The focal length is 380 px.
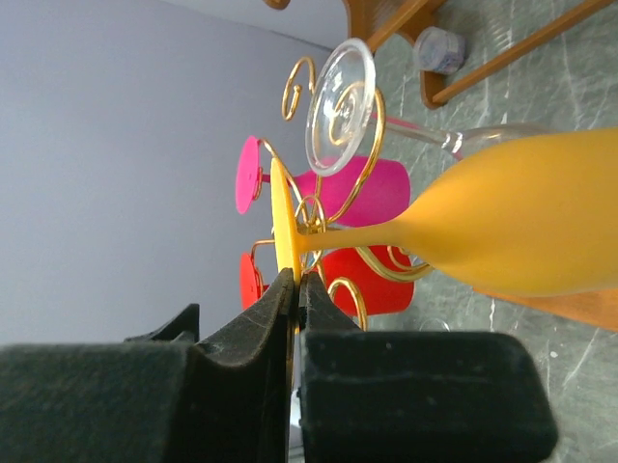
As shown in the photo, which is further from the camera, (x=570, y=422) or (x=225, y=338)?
(x=570, y=422)

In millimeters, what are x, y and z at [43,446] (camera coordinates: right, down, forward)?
(-21, 17, 29)

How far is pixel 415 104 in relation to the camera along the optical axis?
67.0 cm

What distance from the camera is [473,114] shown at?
553 millimetres

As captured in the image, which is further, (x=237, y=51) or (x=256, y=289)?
(x=237, y=51)

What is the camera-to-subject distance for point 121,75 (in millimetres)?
770

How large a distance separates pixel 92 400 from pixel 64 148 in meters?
0.859

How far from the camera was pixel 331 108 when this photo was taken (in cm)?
20.8

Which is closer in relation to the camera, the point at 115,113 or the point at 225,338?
the point at 225,338

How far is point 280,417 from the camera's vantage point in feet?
0.199

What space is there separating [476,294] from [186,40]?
2.536 feet

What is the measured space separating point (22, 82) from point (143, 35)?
0.244m

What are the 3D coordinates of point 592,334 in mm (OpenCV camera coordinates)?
(287, 110, 390)

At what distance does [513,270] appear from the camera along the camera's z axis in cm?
15.5

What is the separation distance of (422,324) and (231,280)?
17.78 inches

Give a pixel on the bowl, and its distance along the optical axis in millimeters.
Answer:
[522,226], 147 millimeters

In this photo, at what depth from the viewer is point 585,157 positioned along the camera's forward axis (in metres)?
0.146

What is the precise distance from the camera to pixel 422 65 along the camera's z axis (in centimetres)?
58.2
